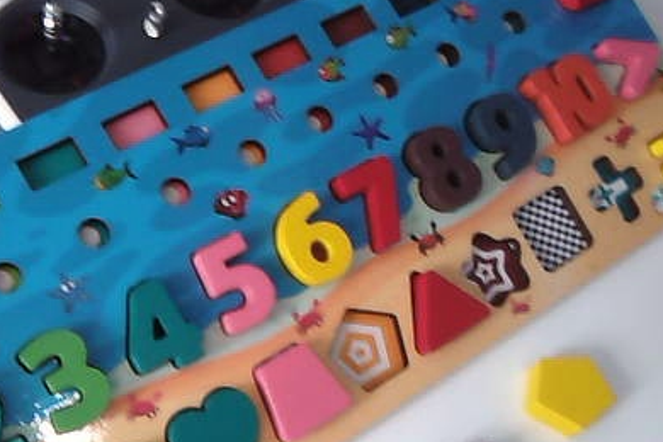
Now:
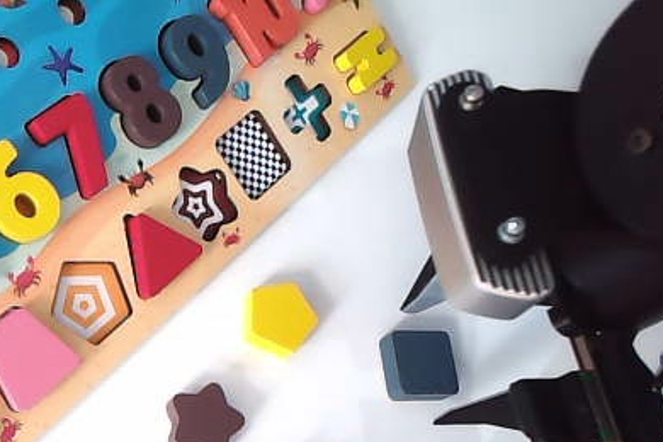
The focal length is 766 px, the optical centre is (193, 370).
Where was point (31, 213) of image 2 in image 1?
[324, 259]
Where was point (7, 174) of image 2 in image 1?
[307, 222]
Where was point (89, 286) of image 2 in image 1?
[367, 335]
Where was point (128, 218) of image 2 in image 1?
[415, 275]
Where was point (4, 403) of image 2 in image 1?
[273, 432]
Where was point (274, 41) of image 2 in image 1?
[585, 122]
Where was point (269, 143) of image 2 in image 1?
[570, 219]
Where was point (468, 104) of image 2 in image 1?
out of view
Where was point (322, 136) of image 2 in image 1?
[629, 218]
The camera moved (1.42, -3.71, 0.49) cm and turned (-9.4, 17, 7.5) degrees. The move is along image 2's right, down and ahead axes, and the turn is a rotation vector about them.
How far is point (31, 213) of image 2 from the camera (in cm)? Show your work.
Same point in image 1: (324, 259)
Lens distortion: small
Without the rotation = (324, 259) rotated by (9.4, -17, -7.5) degrees = (71, 125)
Shift in y = 125 − 213 = -88 px
Pixels from centre = 125 − 370 = -245 px
Depth = (focal length × move down − pixels from centre × move ahead) / shift = (766 × (-3.71) − (-245) × 0.49) / (-88) = (-2841.86 − (-120.05)) / (-88) = -2721.81 / (-88) = 30.9 cm
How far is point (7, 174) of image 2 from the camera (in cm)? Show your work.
Same point in image 1: (307, 222)
Lens distortion: small
Without the rotation = (307, 222) rotated by (9.4, -17, -7.5) degrees = (48, 85)
Shift in y = 85 − 174 = -89 px
Pixels from centre = 85 − 370 = -285 px
Depth = (focal length × move down − pixels from centre × move ahead) / shift = (766 × (-3.71) − (-285) × 0.49) / (-89) = (-2841.86 − (-139.65)) / (-89) = -2702.21 / (-89) = 30.4 cm
